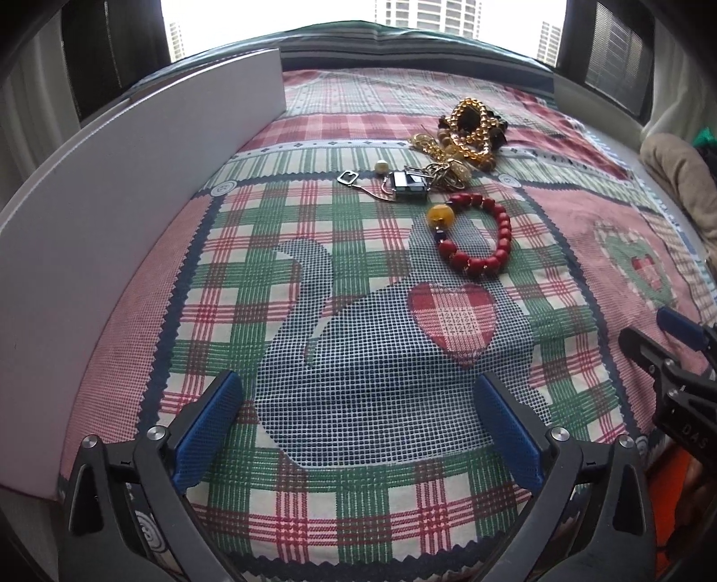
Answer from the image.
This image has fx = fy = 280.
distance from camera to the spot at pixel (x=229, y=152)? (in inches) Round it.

9

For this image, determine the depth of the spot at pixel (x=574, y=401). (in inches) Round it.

4

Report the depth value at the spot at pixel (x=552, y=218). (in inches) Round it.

7

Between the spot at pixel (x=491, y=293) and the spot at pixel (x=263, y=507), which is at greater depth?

spot at pixel (x=491, y=293)

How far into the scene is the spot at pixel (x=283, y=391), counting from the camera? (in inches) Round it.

4

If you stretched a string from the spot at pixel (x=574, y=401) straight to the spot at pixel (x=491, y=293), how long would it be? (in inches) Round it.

3

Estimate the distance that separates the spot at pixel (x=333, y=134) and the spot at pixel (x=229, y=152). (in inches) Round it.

4

